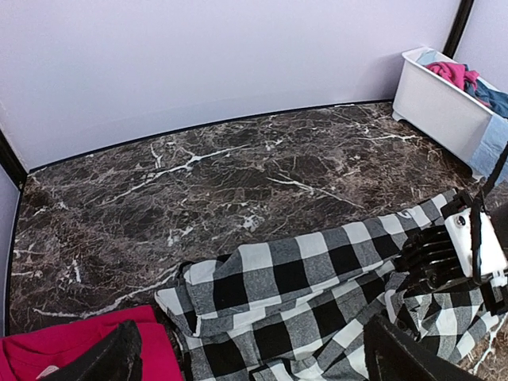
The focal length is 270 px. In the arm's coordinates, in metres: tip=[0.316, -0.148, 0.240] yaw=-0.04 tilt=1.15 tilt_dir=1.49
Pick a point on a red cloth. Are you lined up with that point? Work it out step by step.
Red cloth: at (41, 355)
Going straight down, the gripper lands at: (237, 372)
Error right in the picture ~ -0.224 m
Error up in the picture ~ -0.020 m (measured in the arm's xy plane; from this camera angle, the point appears above the landing spot)
Picture right, in the arm's axes = (cos(yaw), sin(yaw)) = (cos(-0.04), sin(-0.04)) = (0.999, -0.040)
Picture up, in the arm's axes = (-sin(yaw), cos(yaw)) = (0.040, 0.999)
Move = error right * picture right + error up * picture up = -0.224 * (0.999, -0.040) + (-0.020) * (0.040, 0.999) = (-0.225, -0.011) m
Goal = tip + move = (0.316, -0.148) + (-0.225, -0.011) = (0.091, -0.159) m
Distance to move = sqrt((-0.225)**2 + (-0.011)**2) = 0.225 m
Lined up (within 0.02 m)? 0.225 >= 0.02, so no
